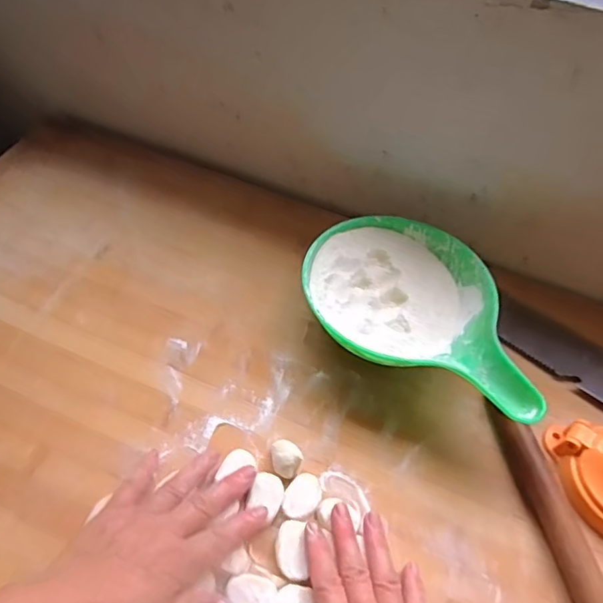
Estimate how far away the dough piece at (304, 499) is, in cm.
42.0
